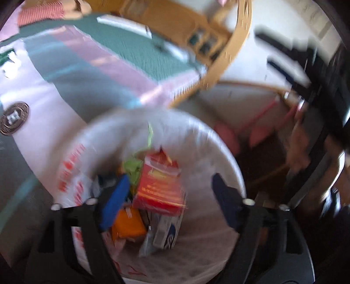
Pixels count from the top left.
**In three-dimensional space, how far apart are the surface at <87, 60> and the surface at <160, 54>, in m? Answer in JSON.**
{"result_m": 0.476}

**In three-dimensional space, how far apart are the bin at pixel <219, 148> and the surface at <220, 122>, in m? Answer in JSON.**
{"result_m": 1.324}

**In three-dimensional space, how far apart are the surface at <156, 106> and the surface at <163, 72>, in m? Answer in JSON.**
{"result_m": 0.240}

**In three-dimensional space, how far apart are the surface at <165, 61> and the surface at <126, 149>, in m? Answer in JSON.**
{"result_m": 0.569}

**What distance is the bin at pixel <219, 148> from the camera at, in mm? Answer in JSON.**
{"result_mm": 238}

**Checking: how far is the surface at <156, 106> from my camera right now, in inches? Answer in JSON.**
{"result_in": 13.8}

